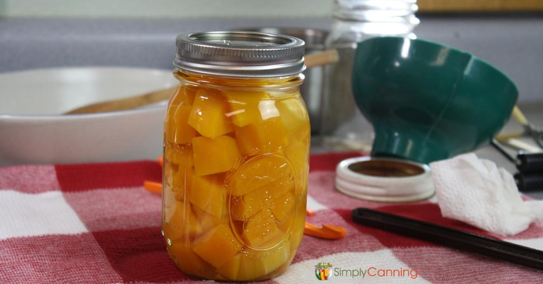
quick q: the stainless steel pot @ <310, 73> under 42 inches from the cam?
yes
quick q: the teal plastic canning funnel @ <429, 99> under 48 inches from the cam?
yes
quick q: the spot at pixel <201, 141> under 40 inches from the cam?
yes
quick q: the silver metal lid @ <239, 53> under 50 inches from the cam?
yes
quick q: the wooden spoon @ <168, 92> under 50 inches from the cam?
yes
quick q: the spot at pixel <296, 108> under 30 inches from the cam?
yes
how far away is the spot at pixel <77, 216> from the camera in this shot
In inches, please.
23.7 inches, roughly.
